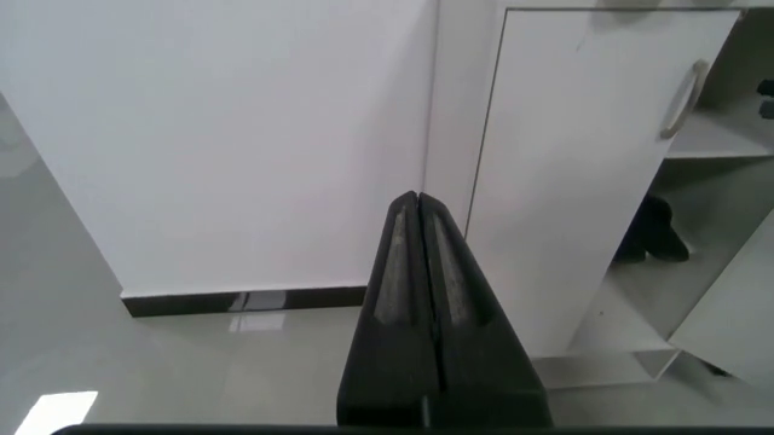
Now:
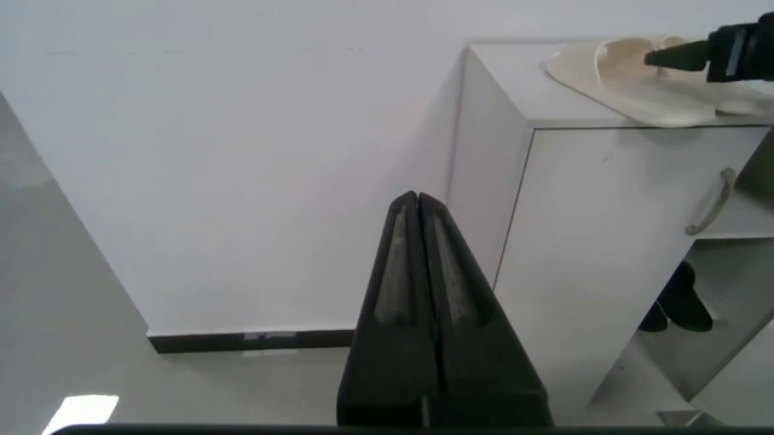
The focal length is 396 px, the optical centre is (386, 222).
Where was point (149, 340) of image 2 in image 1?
[123, 302]
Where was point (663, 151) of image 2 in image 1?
[635, 39]
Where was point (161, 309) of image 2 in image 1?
[134, 267]
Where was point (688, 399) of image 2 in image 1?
[666, 338]
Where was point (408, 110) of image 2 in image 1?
[384, 38]
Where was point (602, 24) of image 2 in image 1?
out of view
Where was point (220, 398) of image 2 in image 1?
[197, 356]
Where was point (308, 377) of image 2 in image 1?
[289, 335]
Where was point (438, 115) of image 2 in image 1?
[415, 44]
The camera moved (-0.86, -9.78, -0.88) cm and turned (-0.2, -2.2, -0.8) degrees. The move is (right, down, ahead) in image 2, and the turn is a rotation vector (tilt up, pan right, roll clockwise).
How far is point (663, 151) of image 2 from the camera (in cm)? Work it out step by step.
Same point in image 1: (635, 39)
Lens distortion: small
Corrected for the turn = (635, 39) rotated by (0.2, 2.2, 0.8) degrees = (660, 36)
Disparity in y = 36 − 151 = -115 px
Pixels from centre = 36 − 222 = -186 px
Depth = (focal length × move down − pixels from centre × move ahead) ÷ disparity = (396 × (-9.78) − (-186) × (-0.88)) ÷ (-115) = (-3872.88 − 163.68) ÷ (-115) = -4036.56 ÷ (-115) = 35.1 cm
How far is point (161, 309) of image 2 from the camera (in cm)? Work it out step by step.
Same point in image 1: (134, 267)
Lens distortion: small
Corrected for the turn = (134, 267) rotated by (0.2, 2.2, 0.8) degrees = (154, 261)
Disparity in y = 261 − 309 = -48 px
Pixels from centre = 261 − 222 = 39 px
Depth = (focal length × move down − pixels from centre × move ahead) ÷ disparity = (396 × (-9.78) − 39 × (-0.88)) ÷ (-48) = (-3872.88 − (-34.32)) ÷ (-48) = -3838.56 ÷ (-48) = 80.0 cm
